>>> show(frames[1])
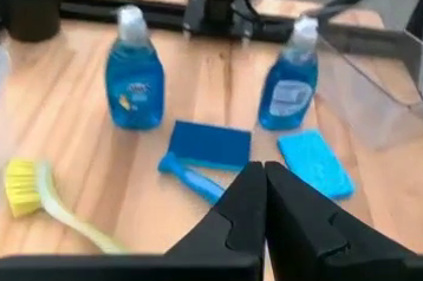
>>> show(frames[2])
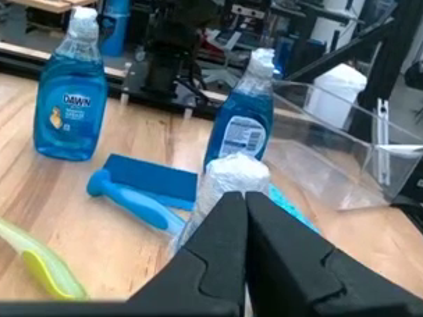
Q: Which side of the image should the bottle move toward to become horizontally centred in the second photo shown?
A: right
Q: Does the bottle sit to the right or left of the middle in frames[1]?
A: left
